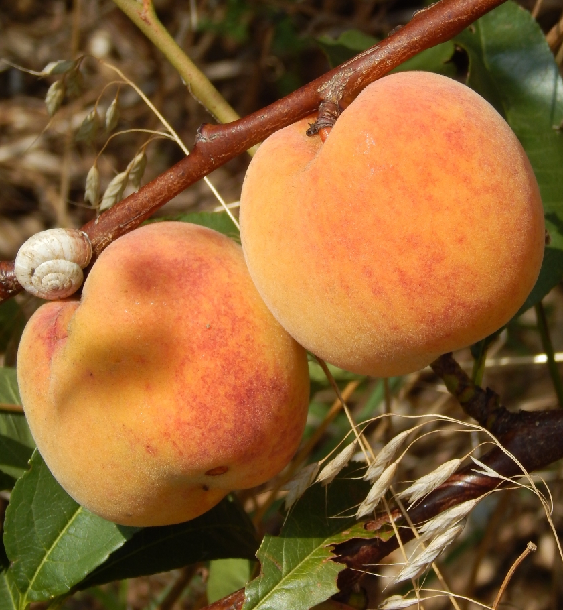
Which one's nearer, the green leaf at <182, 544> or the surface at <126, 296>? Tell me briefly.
The surface at <126, 296> is closest.

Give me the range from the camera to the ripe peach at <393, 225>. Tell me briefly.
Somewhere near 20.4 cm.

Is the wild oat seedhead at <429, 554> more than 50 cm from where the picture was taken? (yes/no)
No.

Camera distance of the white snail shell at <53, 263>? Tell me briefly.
23.3 cm from the camera.

